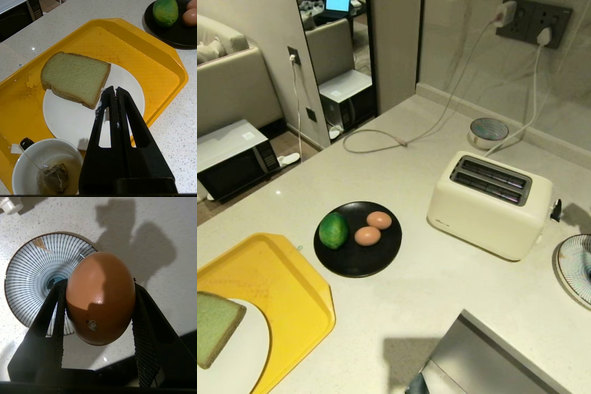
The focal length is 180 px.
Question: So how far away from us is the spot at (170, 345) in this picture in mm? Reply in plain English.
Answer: The estimated depth of the spot at (170, 345) from the camera is 84 mm.

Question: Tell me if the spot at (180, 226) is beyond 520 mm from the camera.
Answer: No.

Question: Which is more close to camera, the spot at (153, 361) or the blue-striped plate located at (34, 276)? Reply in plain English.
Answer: Comparing how far the spot at (153, 361) and the blue-striped plate located at (34, 276) are from the camera, the nearer is the spot at (153, 361).

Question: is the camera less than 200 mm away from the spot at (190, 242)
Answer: No.

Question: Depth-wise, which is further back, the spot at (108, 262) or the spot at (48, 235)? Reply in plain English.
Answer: In this photo, of the spot at (108, 262) and the spot at (48, 235), the more distant one is the spot at (48, 235).

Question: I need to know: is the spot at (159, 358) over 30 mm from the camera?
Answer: Yes.

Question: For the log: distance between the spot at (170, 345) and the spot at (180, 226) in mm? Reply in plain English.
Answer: The spot at (170, 345) and the spot at (180, 226) sit about 310 mm from each other.

